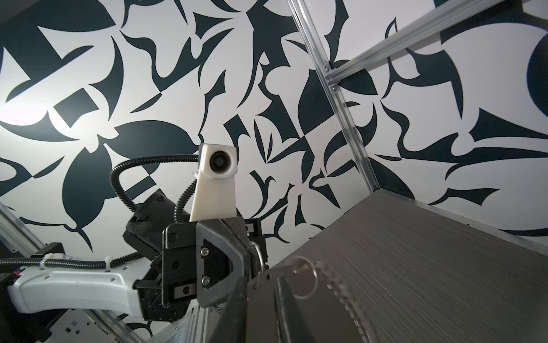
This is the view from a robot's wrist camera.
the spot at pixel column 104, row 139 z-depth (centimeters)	56.0
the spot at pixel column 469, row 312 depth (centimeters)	31.5
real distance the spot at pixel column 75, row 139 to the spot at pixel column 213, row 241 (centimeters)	65.0
